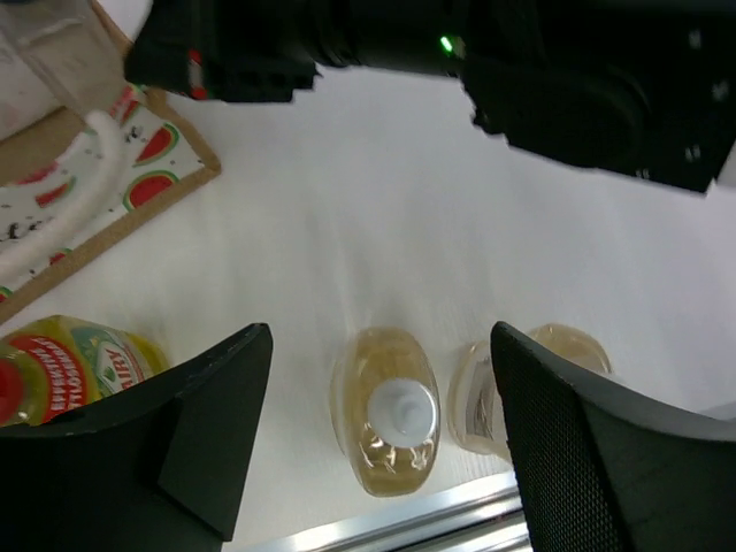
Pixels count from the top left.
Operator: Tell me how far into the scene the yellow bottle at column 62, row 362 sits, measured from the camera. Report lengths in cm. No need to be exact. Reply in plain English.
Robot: That's 20 cm.
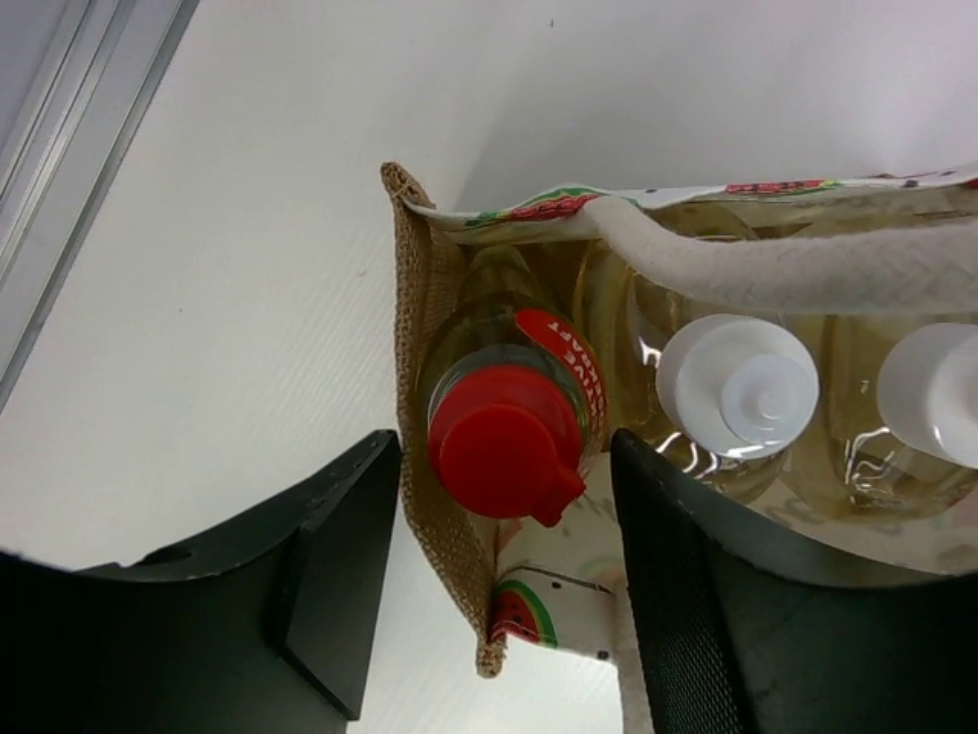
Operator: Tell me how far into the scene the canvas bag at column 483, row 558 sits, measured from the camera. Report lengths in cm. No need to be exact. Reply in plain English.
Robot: That's 18 cm.
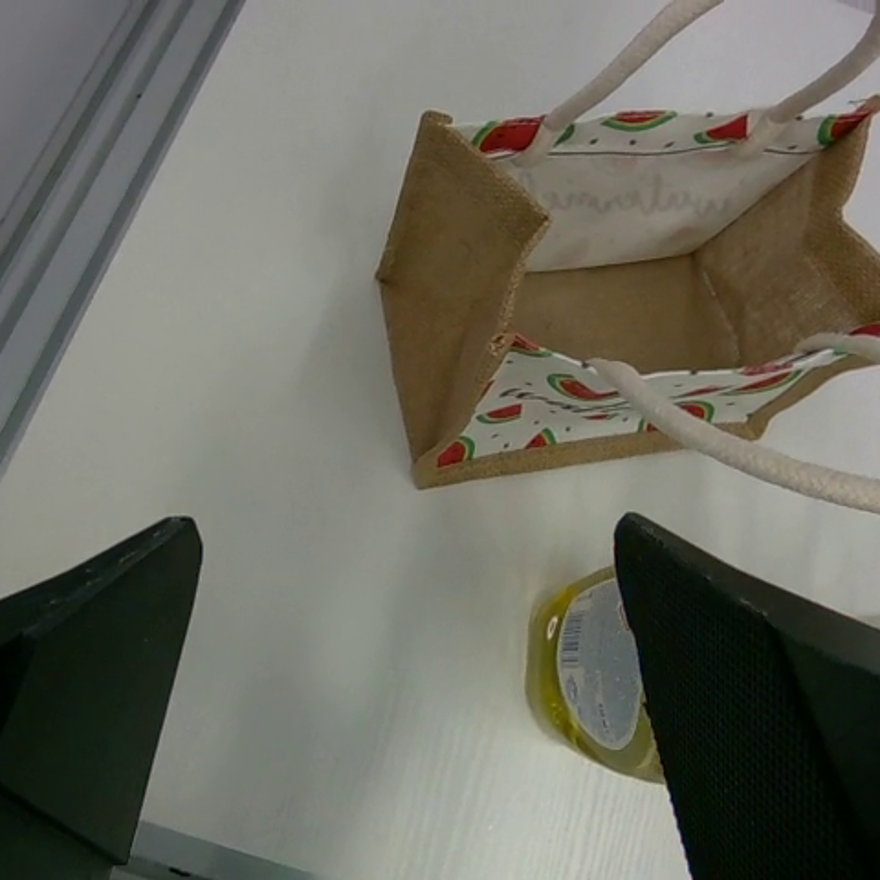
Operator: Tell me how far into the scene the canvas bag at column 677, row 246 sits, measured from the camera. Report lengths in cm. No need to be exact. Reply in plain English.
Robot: That's 44 cm.
